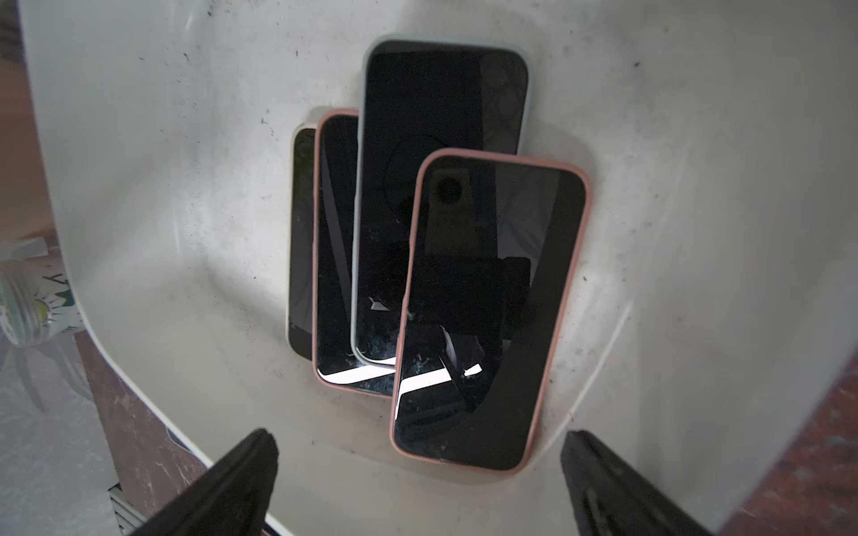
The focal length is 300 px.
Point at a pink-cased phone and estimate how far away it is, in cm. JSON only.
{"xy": [466, 153], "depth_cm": 12.7}
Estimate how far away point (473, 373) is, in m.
0.149
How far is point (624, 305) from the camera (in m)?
0.135
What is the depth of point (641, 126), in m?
0.120
